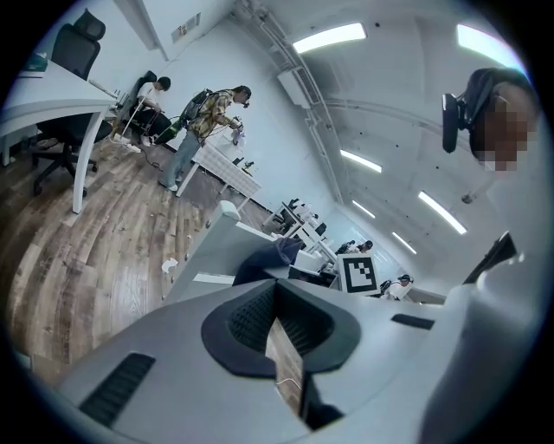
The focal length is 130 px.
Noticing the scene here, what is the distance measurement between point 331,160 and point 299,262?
4875 mm

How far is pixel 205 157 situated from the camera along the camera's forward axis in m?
1.298

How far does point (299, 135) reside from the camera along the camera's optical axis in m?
3.481

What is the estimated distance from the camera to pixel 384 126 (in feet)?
6.591

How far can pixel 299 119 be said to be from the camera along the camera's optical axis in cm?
315.5

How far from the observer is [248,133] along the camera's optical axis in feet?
9.137

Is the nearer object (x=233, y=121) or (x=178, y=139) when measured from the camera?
(x=233, y=121)

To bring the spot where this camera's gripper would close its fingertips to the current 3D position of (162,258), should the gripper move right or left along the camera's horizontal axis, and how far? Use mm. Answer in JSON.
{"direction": "left", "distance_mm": 831}

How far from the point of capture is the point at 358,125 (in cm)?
259.1

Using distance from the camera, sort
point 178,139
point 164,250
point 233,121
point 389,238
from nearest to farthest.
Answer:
point 164,250
point 233,121
point 178,139
point 389,238

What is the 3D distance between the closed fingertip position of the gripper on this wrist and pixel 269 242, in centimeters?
11.4

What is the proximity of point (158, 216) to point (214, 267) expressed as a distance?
1.268 m

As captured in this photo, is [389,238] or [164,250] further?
[389,238]

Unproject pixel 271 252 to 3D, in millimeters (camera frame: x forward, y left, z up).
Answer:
(196, 7, -52)

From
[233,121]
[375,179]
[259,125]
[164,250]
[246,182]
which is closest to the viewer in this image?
[164,250]

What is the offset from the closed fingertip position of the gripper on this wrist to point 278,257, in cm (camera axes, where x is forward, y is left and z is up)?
(8.4, 0.5, -0.5)

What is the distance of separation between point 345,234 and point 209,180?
18.534 feet

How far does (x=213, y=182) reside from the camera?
274.9 centimetres

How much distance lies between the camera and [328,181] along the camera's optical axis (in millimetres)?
5486

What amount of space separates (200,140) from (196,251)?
1.704 meters

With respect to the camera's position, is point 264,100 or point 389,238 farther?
point 389,238

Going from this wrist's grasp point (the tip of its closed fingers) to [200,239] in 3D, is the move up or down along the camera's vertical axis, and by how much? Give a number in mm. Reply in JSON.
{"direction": "up", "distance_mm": 27}

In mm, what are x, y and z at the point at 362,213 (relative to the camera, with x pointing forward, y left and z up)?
(5399, -3969, 241)

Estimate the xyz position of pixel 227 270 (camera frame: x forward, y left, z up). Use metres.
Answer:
(0.204, 0.082, -0.086)

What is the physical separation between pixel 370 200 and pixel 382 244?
200.0cm

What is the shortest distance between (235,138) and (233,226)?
69.83 inches

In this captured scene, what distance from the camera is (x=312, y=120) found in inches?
111.96
